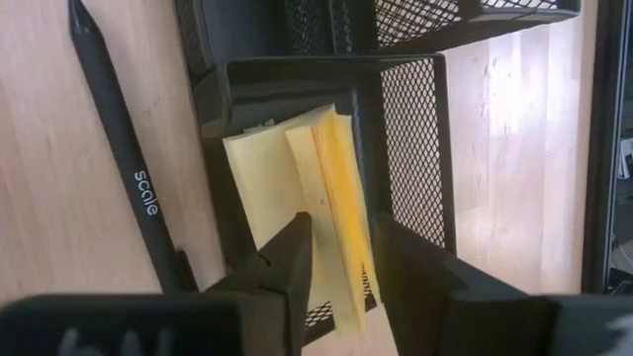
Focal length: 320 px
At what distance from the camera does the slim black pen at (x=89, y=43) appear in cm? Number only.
11.3

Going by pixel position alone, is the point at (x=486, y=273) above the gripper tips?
no

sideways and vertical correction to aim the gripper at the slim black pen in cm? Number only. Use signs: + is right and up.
[-9.2, 6.1]

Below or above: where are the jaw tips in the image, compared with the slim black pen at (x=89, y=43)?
below

